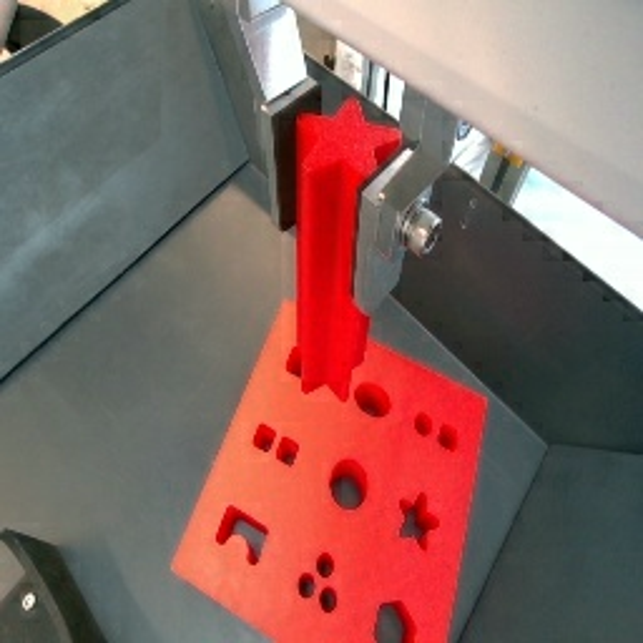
<question>Locate the prism with one point. Not visible? Then just say skip.</question>
<answer>x=327, y=277</answer>
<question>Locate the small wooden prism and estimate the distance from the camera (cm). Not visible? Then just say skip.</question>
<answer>skip</answer>
